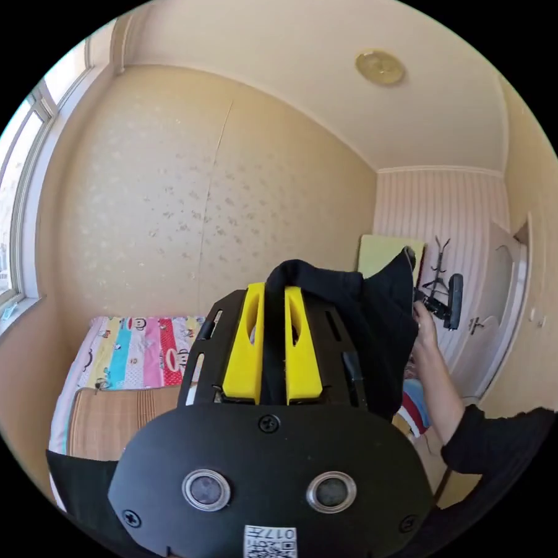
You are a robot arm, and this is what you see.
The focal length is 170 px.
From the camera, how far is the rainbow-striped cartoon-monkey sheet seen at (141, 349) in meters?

0.93

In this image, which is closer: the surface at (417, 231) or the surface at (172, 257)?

surface at (172, 257)

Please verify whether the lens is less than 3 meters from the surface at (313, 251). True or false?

true

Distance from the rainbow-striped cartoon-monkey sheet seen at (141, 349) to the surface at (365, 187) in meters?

3.51

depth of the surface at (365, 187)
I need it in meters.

2.51

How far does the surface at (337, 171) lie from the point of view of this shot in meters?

2.13

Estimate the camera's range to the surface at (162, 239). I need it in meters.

1.32

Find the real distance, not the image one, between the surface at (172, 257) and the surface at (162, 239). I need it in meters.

0.19

